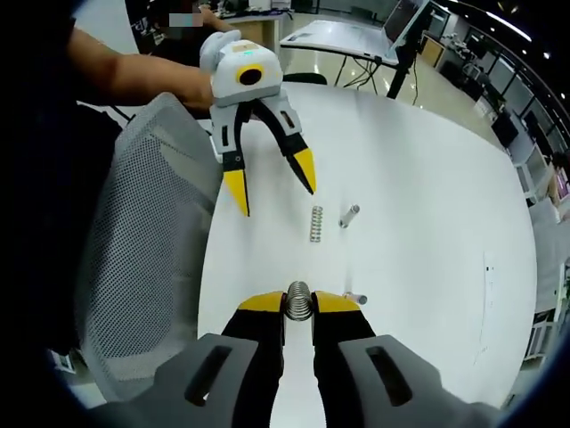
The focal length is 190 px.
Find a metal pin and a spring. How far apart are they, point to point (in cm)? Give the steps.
Metal pin: pixel (345, 220), depth ≈ 25.9 cm
Spring: pixel (317, 209), depth ≈ 28.7 cm
Offset in the image plane ≈ 3.9 cm
Depth offset = 28.7 - 25.9 = 2.8 cm
Straight-line distance = sqrt(offset in the image plane^2 + depth offset^2) = sqrt(3.9^2 + 2.8^2) = 4.8 cm
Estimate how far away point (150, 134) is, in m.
0.185
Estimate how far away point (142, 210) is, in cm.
18.8
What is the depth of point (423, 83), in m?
1.974
